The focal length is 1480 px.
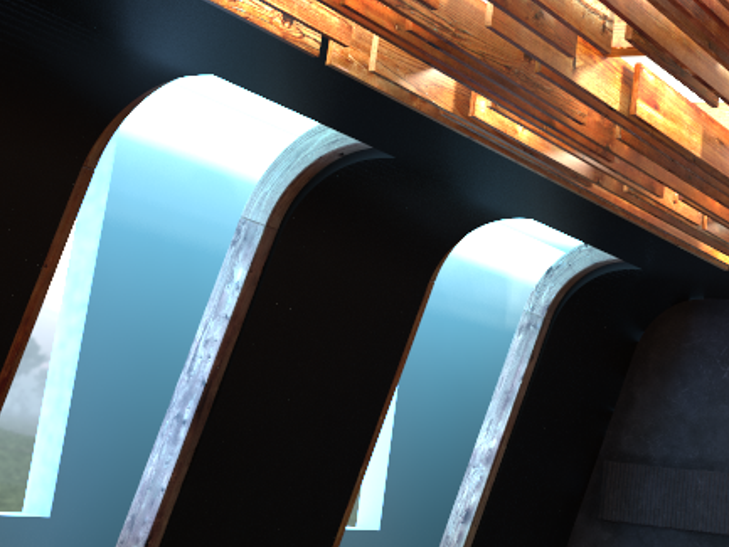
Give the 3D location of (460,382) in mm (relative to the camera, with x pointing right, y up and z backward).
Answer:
(770, -859, -11874)

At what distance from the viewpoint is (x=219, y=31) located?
556 centimetres

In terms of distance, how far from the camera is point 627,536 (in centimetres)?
1158

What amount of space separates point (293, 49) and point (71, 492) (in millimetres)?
3606

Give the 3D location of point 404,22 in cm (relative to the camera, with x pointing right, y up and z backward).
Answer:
(13, 83, -484)

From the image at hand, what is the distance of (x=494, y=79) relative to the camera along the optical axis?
205 inches

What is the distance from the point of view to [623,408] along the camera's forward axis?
11758 mm

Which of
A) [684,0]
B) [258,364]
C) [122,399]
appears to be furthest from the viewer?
[122,399]

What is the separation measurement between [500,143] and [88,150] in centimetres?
179

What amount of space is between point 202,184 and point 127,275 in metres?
0.83

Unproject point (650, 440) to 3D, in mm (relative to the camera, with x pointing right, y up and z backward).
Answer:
(2241, -1298, -11597)

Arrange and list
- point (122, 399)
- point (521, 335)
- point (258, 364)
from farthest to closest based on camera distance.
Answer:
point (521, 335) > point (122, 399) > point (258, 364)

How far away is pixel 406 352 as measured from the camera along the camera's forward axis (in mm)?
9140

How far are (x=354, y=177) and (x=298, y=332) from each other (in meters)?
0.95

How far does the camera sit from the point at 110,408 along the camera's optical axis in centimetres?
856

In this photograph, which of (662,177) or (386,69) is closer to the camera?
(386,69)

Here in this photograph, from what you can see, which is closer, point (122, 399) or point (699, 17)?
point (699, 17)

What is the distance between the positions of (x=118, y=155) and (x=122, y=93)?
7.00ft

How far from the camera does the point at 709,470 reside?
11.3 m

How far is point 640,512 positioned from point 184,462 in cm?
490

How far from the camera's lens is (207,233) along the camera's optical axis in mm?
9181

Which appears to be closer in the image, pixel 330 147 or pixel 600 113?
pixel 600 113

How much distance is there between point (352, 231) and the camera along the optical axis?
8.22 metres
